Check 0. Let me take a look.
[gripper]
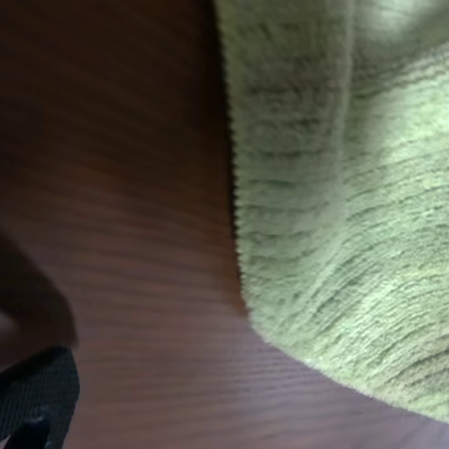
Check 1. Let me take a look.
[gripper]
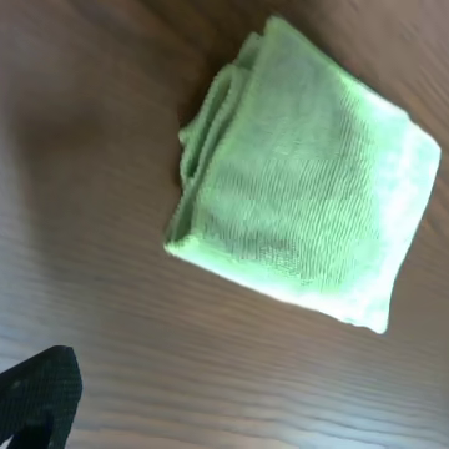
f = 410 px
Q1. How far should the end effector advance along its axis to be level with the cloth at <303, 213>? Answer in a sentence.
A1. Along where the gripper points, the separation between its tips and the cloth at <303, 213> is 0.092 m.

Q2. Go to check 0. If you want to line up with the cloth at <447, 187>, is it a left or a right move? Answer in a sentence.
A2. With the gripper as reference, the cloth at <447, 187> sits to the right.

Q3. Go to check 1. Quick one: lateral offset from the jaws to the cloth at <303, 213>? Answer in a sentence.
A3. Taken left-right from the claw, the cloth at <303, 213> is located 0.018 m to the right.

